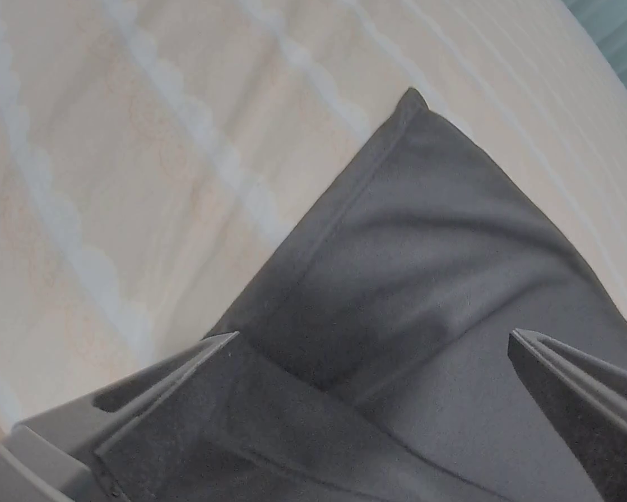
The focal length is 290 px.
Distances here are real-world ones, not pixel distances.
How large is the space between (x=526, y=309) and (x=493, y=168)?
3.96 inches

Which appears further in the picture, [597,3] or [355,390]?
[597,3]

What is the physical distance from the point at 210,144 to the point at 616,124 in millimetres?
730

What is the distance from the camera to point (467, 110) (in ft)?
0.633

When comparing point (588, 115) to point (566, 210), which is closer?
point (566, 210)

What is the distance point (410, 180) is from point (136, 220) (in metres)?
0.138

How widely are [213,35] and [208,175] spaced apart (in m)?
0.090

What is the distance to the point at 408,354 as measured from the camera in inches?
5.26

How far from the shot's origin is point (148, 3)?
0.428 ft

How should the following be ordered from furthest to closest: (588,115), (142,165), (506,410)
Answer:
(588,115) > (506,410) > (142,165)

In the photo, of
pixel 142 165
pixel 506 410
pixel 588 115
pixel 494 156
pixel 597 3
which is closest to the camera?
pixel 142 165

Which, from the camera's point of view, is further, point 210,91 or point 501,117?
point 501,117

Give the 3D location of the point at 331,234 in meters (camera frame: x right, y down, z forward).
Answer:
(0.009, -0.008, 0.140)

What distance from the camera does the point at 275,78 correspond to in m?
0.149

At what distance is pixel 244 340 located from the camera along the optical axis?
118mm

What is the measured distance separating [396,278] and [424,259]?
0.019 meters

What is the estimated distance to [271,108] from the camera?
0.479ft

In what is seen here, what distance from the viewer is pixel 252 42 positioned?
148 millimetres

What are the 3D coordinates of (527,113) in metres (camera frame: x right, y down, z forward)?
(0.218, -0.137, 0.224)

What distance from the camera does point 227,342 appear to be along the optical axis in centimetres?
10.1

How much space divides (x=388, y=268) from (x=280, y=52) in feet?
0.463

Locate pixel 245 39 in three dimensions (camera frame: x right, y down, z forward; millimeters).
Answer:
(-47, -123, 147)

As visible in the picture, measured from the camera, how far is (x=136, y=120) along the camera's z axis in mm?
125
